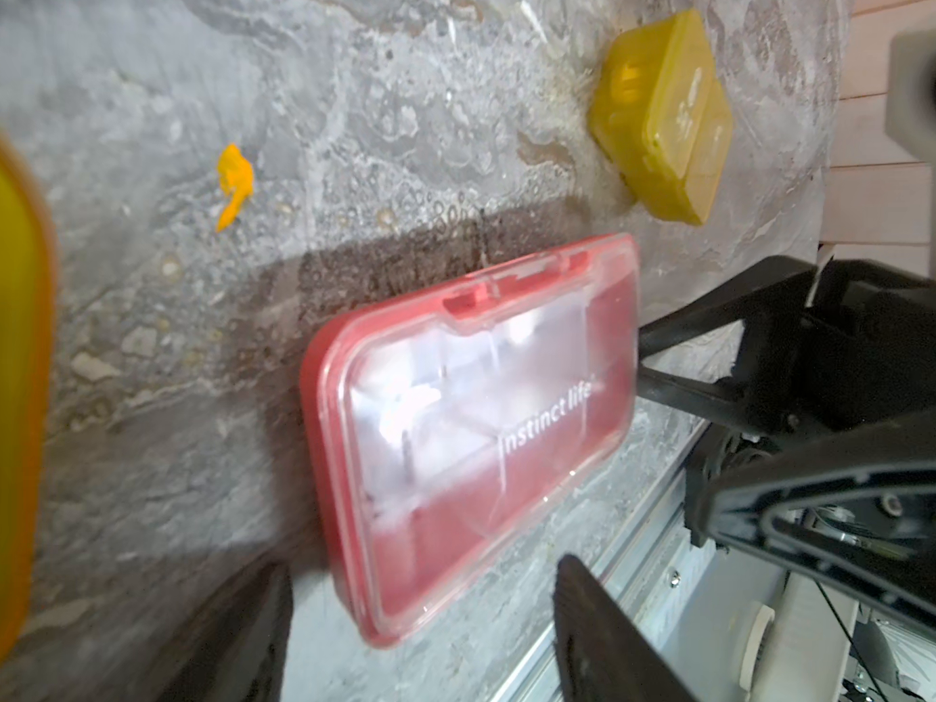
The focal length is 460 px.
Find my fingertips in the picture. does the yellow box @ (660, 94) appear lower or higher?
The yellow box @ (660, 94) is higher in the picture.

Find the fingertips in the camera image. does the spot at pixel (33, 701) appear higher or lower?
The spot at pixel (33, 701) is lower in the camera image.

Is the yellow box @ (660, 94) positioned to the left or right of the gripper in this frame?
The yellow box @ (660, 94)? right.

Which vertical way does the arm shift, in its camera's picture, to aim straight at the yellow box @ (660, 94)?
Shift up.

